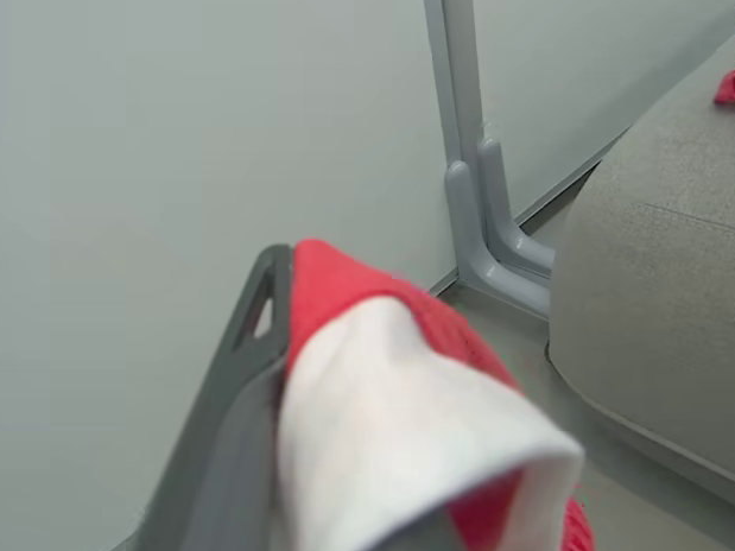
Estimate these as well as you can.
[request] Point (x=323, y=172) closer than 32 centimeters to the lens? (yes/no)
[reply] no
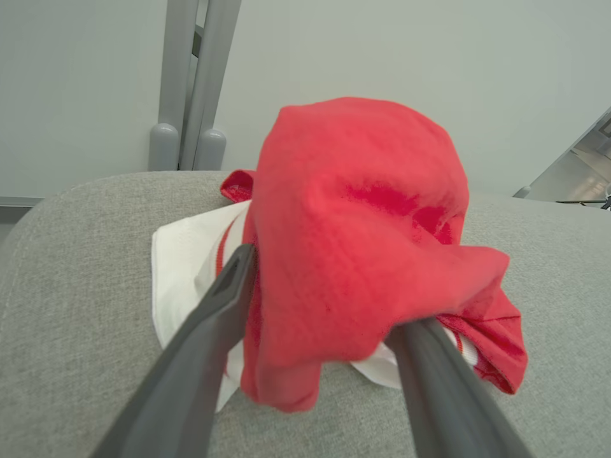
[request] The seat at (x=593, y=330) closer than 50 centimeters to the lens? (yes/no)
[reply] yes
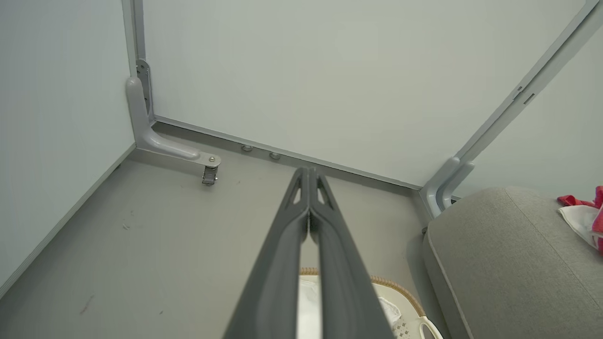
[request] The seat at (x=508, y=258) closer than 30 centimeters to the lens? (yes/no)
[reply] no
